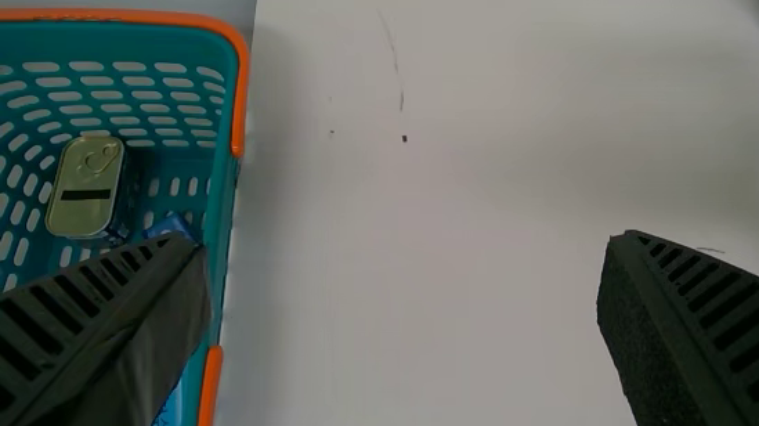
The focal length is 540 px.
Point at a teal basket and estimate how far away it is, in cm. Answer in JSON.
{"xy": [148, 79], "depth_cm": 45.3}
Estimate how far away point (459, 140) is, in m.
0.43
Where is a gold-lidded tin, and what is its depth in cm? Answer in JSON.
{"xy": [93, 192], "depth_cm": 48.5}
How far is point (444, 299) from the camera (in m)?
0.39
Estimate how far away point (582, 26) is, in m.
0.49
